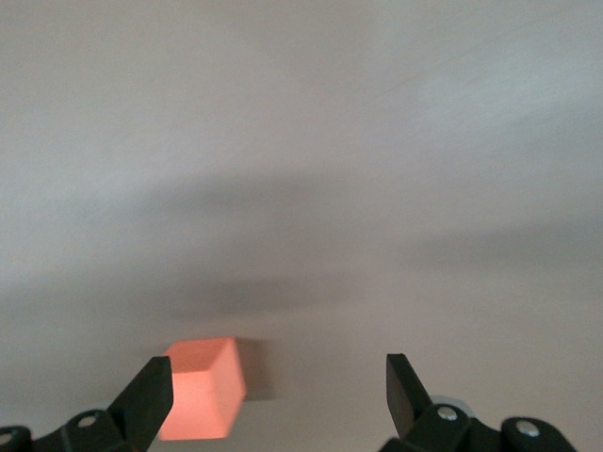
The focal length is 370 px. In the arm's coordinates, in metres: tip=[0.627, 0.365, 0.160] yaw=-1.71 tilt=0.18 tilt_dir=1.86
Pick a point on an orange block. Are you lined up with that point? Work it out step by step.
Orange block: at (208, 381)
Going straight down, the gripper lands at: (318, 262)
Error right in the picture ≈ -0.078 m
Error up in the picture ≈ -0.079 m
Picture right, in the arm's axes = (cos(yaw), sin(yaw)) = (cos(-1.71), sin(-1.71)) = (-0.139, -0.990)
Picture up, in the arm's axes = (-sin(yaw), cos(yaw)) = (0.990, -0.139)
Move = error right × picture right + error up × picture up = -0.078 × (-0.139, -0.990) + (-0.079) × (0.990, -0.139) = (-0.067, 0.088) m
New position = tip + move = (0.627, 0.365) + (-0.067, 0.088) = (0.560, 0.453) m
Distance to move = √((-0.067)² + 0.088²) = 0.111 m
Lined up (within 0.02 m)? 0.111 ≥ 0.02, so no
